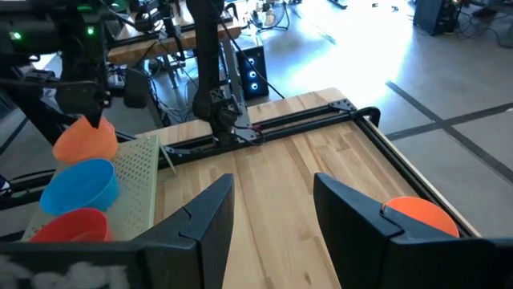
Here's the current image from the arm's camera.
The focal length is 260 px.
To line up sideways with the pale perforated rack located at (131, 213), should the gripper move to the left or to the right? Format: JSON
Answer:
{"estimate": "left"}
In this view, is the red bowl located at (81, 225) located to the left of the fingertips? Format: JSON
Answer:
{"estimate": true}
